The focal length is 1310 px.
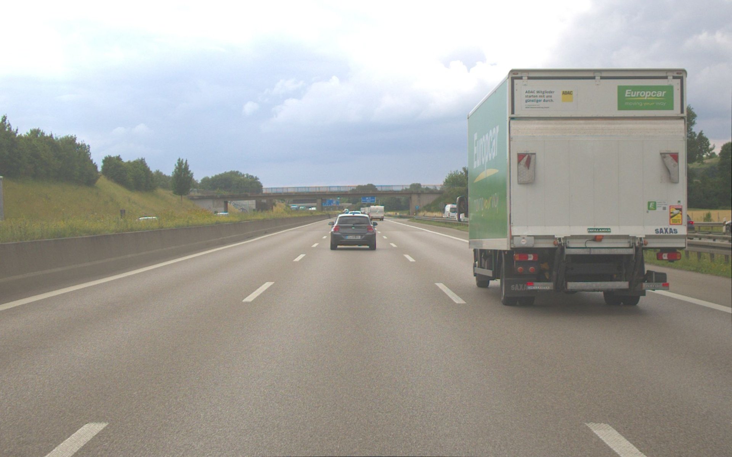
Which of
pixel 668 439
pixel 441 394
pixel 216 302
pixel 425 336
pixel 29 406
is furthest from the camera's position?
pixel 216 302

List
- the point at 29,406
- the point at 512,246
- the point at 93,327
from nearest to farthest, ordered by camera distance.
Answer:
the point at 29,406, the point at 93,327, the point at 512,246

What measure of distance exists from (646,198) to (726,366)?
4.92 meters

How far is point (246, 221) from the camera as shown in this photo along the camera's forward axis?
67194 millimetres

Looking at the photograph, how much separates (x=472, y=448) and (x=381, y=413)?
149cm

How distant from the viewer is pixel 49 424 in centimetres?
922

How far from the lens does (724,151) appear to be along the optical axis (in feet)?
57.0

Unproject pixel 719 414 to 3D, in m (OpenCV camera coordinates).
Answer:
(2.65, 1.41, 9.72)

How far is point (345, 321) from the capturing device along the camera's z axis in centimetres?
1760

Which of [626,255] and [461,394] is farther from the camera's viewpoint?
[626,255]

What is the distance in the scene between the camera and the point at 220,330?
53.2ft

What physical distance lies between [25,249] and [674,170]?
1230 cm

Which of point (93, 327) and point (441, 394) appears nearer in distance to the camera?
point (441, 394)

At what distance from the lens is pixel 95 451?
8.16m

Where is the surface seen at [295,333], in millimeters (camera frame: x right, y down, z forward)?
(-823, 1319, 15755)

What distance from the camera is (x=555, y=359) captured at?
43.7 feet

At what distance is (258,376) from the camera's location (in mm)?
11950

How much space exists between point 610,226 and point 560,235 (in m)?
0.68

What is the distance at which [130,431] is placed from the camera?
29.3ft

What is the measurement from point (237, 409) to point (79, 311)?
9788 mm

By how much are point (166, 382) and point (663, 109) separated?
8712mm

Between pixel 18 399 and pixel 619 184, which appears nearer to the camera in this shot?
pixel 18 399

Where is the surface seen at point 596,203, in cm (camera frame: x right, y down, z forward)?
(308, -27, 1727)
